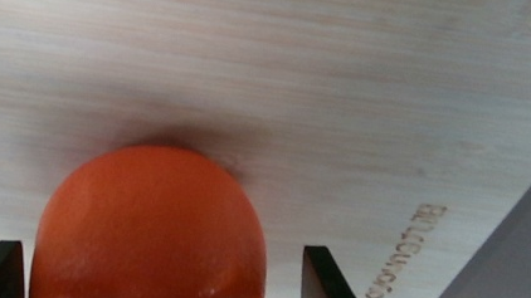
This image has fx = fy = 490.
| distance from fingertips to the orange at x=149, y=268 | 4.3 cm |
